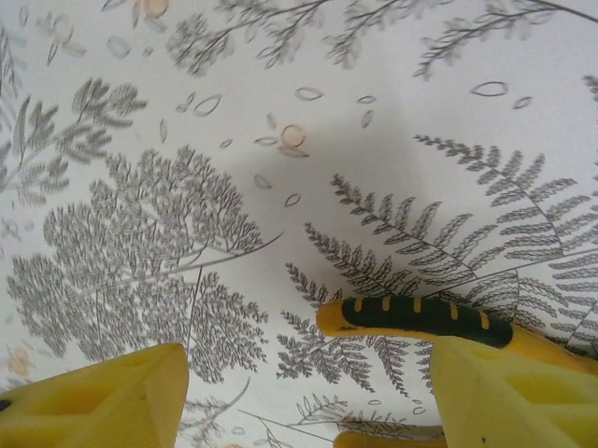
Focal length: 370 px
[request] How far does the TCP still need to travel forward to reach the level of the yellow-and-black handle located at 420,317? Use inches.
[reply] 0.8in.
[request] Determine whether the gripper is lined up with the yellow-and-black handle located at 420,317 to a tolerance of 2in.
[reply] Yes.
